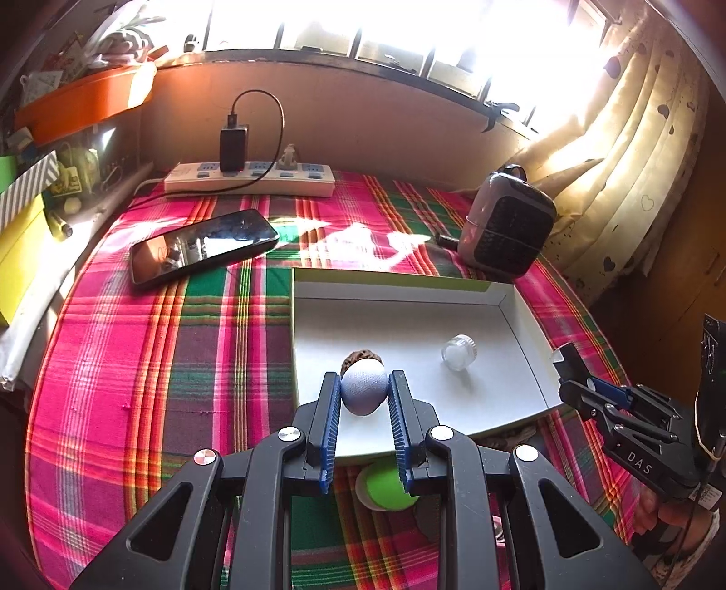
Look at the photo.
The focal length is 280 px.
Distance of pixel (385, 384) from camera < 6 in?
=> yes
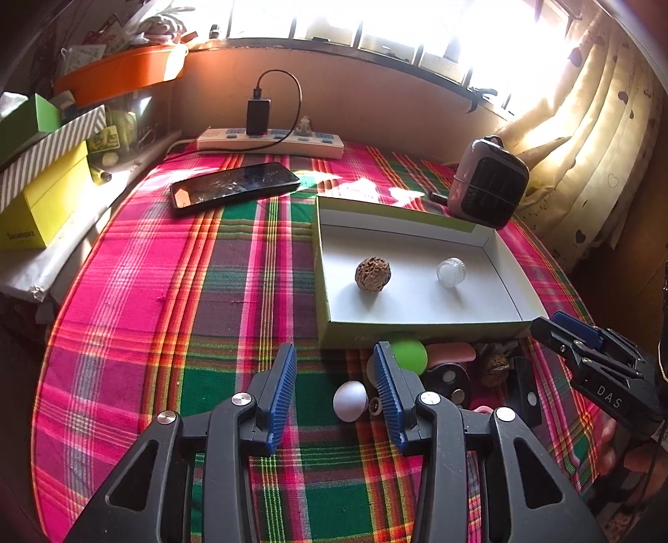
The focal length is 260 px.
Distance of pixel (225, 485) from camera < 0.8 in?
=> no
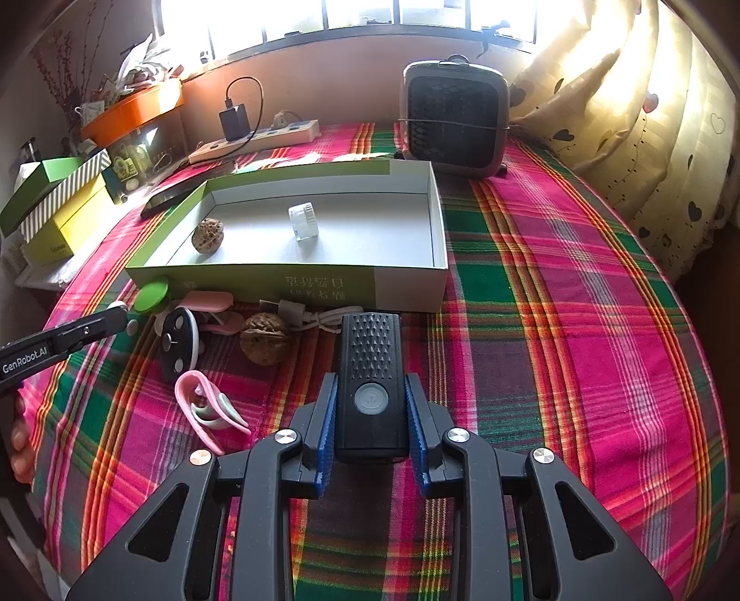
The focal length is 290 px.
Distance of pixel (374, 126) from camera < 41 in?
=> yes
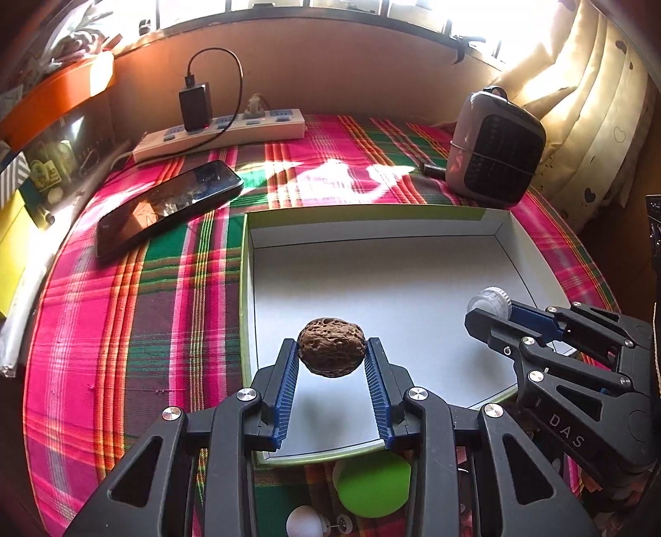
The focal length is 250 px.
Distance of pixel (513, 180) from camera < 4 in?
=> no
